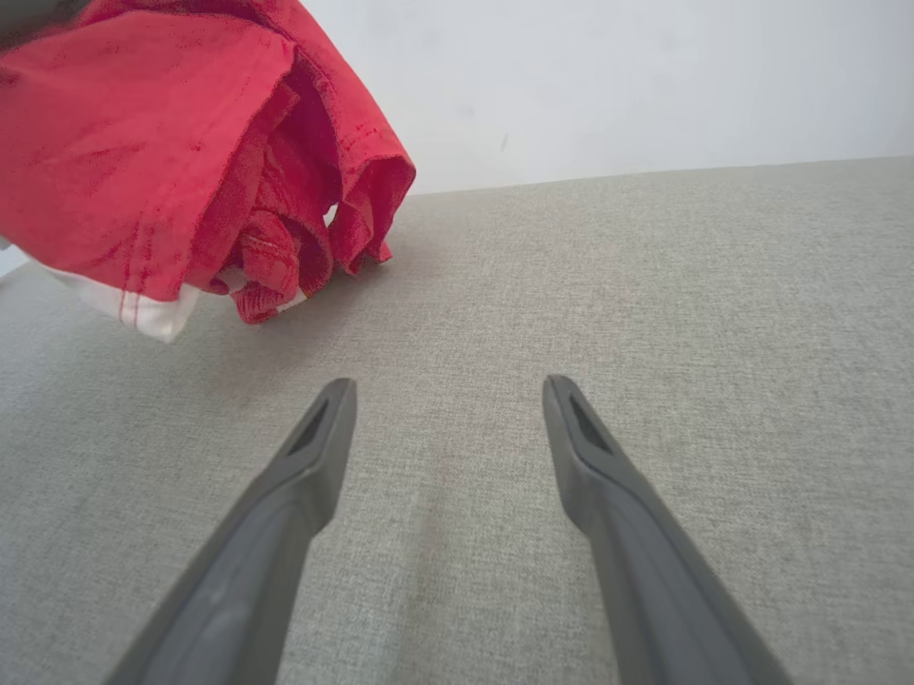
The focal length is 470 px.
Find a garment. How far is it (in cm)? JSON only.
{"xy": [140, 152], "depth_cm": 16.3}
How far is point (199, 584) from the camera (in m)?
0.062
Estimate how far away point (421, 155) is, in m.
0.551
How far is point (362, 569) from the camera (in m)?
0.154
